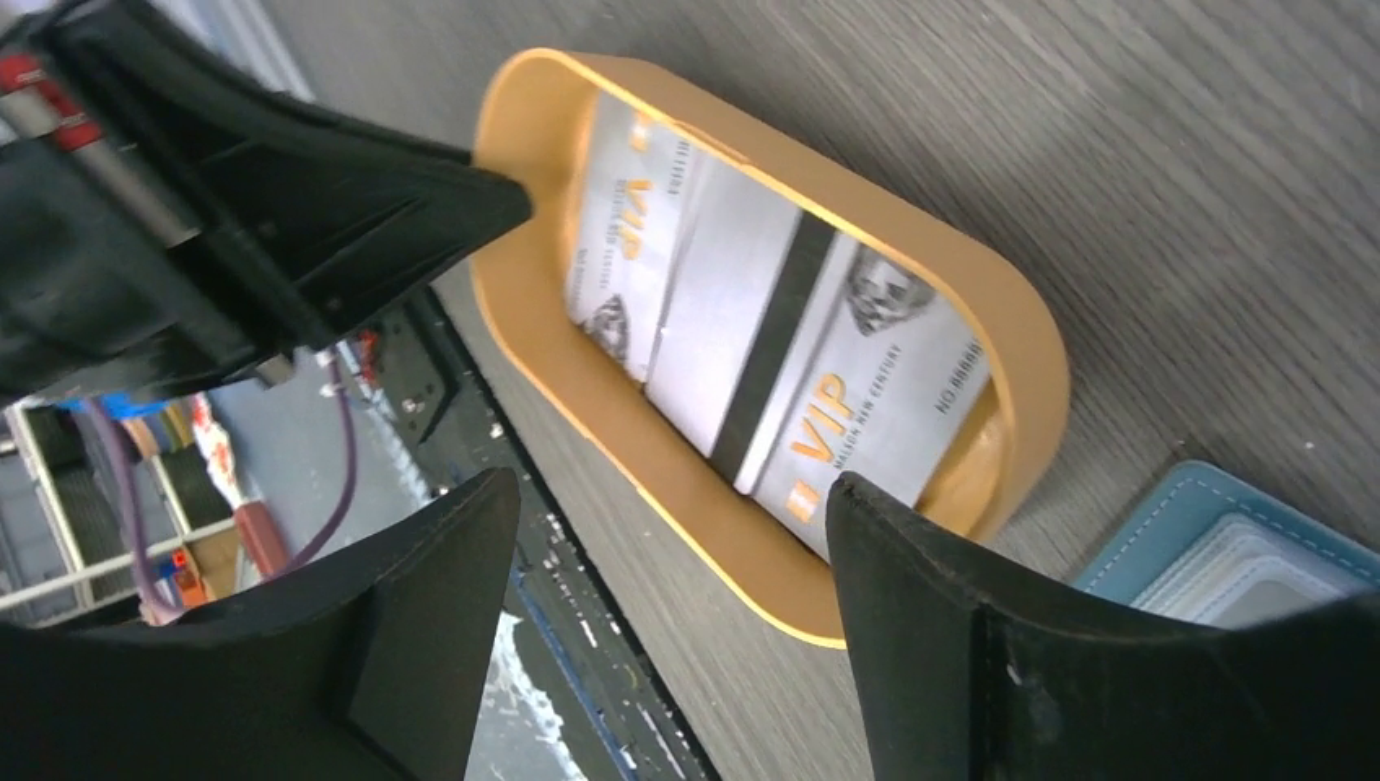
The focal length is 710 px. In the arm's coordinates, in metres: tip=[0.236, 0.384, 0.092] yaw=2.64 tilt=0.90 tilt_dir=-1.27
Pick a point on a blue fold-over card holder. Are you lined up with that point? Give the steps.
Blue fold-over card holder: pixel (1200, 495)
Spot straight below the gripper: (813, 419)
Offset right in the picture ≈ 0.086 m
Offset up in the picture ≈ -0.003 m
Picture right, in the arm's axes = (cos(yaw), sin(yaw)) = (cos(2.64), sin(2.64)) = (-0.877, 0.481)
Picture up, in the arm's axes = (-sin(yaw), cos(yaw)) = (-0.481, -0.877)
Move = offset right × picture right + offset up × picture up = 0.086 × (-0.877, 0.481) + (-0.003) × (-0.481, -0.877) = (-0.074, 0.044) m
New position = tip + move = (0.236, 0.384) + (-0.074, 0.044) = (0.162, 0.428) m
Length of the move = √((-0.074)² + 0.044²) = 0.086 m
Lined up (within 0.02 m)? 0.086 ≥ 0.02, so no
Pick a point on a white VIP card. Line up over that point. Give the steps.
White VIP card: pixel (640, 158)
Spot straight below the gripper: (813, 419)
Offset right in the picture ≈ -0.069 m
Offset up in the picture ≈ 0.068 m
Picture right, in the arm's axes = (cos(yaw), sin(yaw)) = (cos(2.64), sin(2.64)) = (-0.877, 0.481)
Picture up, in the arm's axes = (-sin(yaw), cos(yaw)) = (-0.481, -0.877)
Move = offset right × picture right + offset up × picture up = -0.069 × (-0.877, 0.481) + 0.068 × (-0.481, -0.877) = (0.028, -0.093) m
New position = tip + move = (0.236, 0.384) + (0.028, -0.093) = (0.264, 0.291) m
Length of the move = √(0.028² + (-0.093)²) = 0.097 m
Lined up before the move (within 0.02 m)? 0.097 ≥ 0.02, so no
